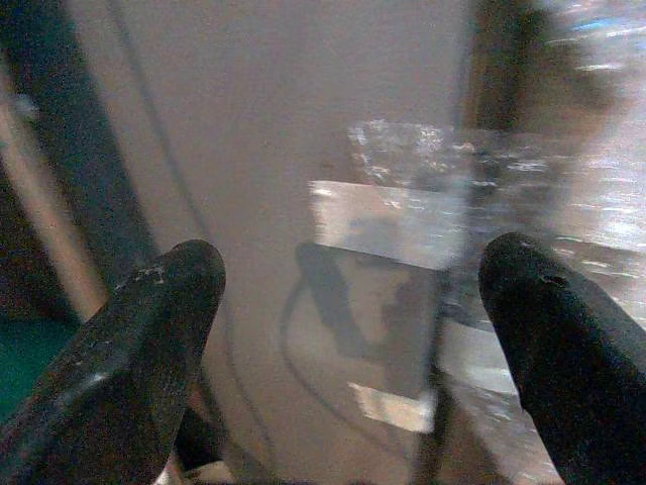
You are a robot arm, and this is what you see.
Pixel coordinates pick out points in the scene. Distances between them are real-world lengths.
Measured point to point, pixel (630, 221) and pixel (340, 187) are 10 centimeters apart.
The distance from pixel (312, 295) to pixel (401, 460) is 17 centimeters.
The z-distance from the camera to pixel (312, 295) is 24 centimeters.
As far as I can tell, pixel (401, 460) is 31 centimeters from the camera.
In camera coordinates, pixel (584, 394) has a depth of 6 centimeters.
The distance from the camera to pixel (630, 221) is 11 centimeters.
